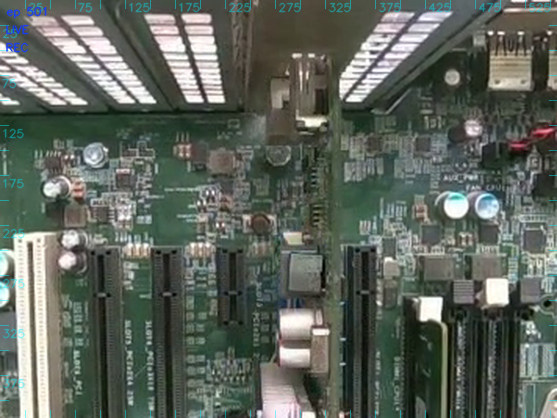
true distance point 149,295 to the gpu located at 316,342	9 cm
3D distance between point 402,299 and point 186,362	7 cm
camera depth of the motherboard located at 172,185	20 cm
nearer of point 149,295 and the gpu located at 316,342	the gpu located at 316,342
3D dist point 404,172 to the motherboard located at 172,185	7 cm
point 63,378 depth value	19 cm
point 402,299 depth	20 cm
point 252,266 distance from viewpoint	20 cm
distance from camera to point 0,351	19 cm
